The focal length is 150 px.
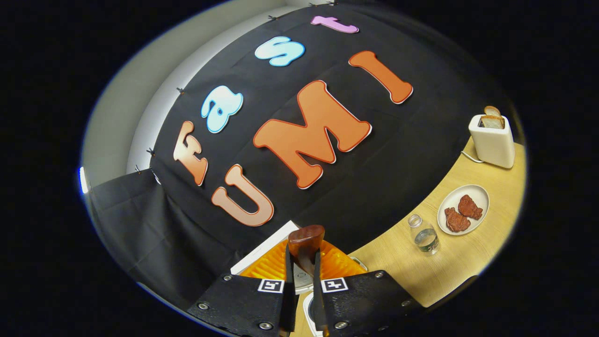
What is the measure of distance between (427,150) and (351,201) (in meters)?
0.420

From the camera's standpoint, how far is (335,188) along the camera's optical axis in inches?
21.72

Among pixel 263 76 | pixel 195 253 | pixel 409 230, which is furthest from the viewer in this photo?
pixel 195 253

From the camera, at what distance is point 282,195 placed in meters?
0.589

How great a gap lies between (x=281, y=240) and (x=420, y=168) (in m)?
0.603

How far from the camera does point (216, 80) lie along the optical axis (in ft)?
1.655

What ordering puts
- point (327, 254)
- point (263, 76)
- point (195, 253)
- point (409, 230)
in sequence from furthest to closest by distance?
1. point (195, 253)
2. point (263, 76)
3. point (409, 230)
4. point (327, 254)

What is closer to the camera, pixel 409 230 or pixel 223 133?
pixel 409 230

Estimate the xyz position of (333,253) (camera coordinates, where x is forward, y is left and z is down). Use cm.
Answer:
(9.5, -2.3, 6.9)

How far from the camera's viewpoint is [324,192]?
1.841 feet

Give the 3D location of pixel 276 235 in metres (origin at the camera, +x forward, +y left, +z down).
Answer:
(0.263, 0.049, 0.137)

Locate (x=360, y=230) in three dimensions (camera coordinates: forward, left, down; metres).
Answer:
(0.587, -0.259, 0.295)

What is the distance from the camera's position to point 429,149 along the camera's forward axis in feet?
1.499

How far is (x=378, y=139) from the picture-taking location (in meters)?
0.485

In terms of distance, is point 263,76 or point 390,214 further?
point 390,214

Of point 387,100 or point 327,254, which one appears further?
point 387,100

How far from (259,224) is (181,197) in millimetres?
555

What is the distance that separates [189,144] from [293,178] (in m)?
0.586

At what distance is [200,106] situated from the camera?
1.799ft

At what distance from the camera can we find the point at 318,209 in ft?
1.913

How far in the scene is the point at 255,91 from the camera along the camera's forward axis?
49.7 cm

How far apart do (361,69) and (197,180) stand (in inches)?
37.41

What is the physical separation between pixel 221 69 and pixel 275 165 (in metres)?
0.623
